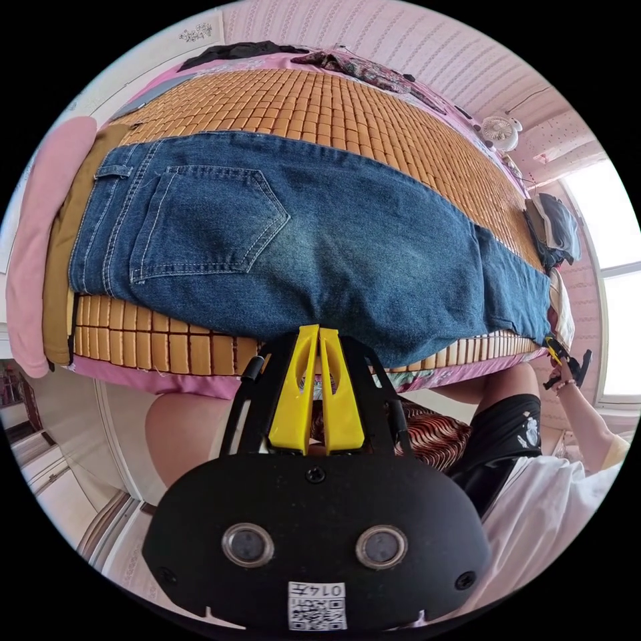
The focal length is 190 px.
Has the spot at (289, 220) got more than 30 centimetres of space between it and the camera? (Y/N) N
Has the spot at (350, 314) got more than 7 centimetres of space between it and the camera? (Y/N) Y
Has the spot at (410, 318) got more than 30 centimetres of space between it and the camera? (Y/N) N
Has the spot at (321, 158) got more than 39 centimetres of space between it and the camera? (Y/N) N
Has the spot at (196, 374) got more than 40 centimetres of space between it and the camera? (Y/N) N
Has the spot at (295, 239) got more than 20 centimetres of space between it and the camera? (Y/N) N
